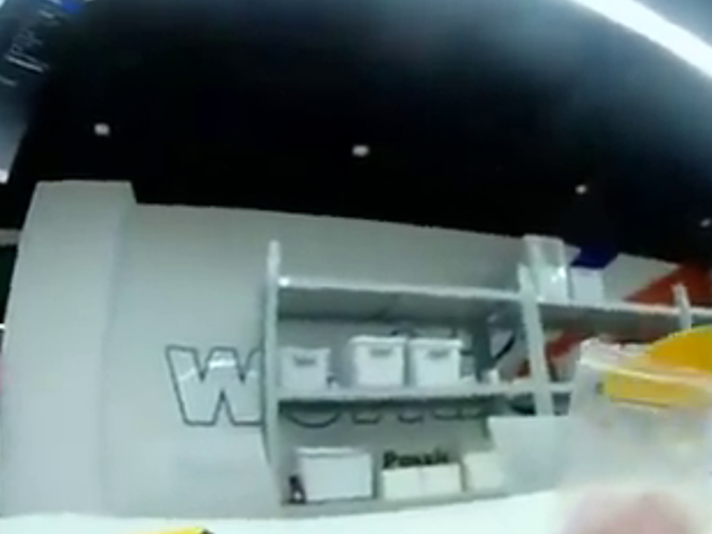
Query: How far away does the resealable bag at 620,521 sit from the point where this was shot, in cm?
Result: 12.1 cm.
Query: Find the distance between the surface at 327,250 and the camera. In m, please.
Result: 3.493 m.
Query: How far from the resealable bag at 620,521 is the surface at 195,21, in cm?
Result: 251.8 cm.
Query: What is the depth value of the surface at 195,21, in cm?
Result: 209.1 cm.
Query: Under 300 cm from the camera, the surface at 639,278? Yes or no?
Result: No.
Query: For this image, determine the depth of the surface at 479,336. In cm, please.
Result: 343.6 cm.
